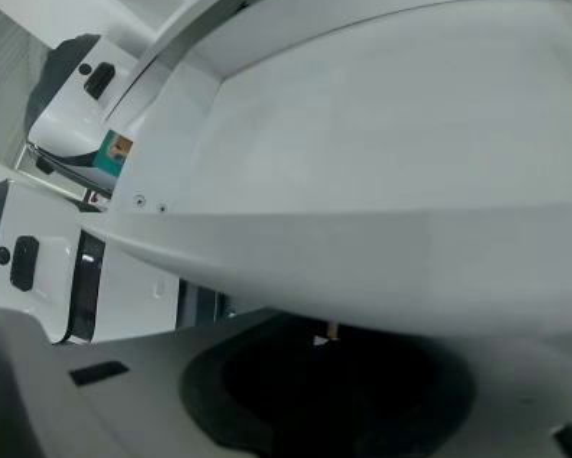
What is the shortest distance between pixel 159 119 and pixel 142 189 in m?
0.102

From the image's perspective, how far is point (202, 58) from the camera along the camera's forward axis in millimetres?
287

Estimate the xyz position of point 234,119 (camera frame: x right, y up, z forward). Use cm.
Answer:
(-7.2, 14.1, 26.5)

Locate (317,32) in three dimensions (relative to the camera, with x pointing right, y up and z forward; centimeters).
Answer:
(2.9, 24.6, 20.6)

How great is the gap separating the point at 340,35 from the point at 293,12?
6.6 centimetres

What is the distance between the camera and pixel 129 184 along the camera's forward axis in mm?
260

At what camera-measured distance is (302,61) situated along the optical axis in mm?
214

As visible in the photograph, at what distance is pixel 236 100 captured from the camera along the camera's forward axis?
0.277 m

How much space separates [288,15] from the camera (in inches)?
7.59

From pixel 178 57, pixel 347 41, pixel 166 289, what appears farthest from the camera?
pixel 166 289

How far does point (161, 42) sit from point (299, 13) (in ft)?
0.649

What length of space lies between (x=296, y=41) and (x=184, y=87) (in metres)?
0.186

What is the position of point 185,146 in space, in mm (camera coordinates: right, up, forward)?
(-154, 118, 306)

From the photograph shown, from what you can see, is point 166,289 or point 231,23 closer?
point 231,23

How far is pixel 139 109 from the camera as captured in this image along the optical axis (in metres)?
0.410

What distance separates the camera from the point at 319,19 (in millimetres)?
188

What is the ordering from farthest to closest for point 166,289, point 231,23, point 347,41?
point 166,289, point 231,23, point 347,41

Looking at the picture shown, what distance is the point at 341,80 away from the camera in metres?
0.172

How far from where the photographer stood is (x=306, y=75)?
8.01 inches

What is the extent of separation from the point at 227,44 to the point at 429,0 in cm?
27.8

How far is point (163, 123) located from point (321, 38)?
0.246 meters

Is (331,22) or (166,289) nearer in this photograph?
(331,22)

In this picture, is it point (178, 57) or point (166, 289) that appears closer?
point (178, 57)
